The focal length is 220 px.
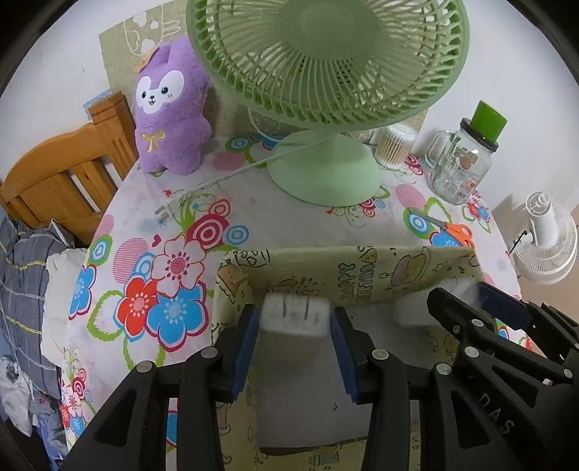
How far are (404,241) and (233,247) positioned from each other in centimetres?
21.1

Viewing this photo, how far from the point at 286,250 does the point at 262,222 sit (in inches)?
5.57

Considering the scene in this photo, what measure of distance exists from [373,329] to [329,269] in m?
0.10

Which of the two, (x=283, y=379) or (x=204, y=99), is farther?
(x=204, y=99)

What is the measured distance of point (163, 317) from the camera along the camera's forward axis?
0.20 m

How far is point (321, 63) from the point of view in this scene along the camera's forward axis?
10.5 centimetres

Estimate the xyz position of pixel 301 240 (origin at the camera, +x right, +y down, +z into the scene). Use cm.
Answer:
(1.1, -1.4, 25.1)

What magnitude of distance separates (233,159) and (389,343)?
0.33 m

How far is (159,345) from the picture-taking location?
0.591ft

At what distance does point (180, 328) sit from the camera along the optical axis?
0.630ft

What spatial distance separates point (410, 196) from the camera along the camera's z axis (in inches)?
12.00

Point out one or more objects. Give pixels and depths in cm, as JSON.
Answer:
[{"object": "yellow-green cartoon-print fabric box", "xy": [362, 275], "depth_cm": 15.0}, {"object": "small white charger", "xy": [295, 319], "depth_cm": 11.0}, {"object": "green desk fan", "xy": [325, 174], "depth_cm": 28.5}, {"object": "purple plush toy", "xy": [169, 120], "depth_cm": 22.8}]

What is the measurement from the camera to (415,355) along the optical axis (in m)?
0.18

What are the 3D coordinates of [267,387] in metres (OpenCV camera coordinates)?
(-0.021, 0.114, 0.164)

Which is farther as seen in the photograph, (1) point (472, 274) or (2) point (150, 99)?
(2) point (150, 99)

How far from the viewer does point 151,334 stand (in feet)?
0.60

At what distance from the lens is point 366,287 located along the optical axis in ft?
0.55
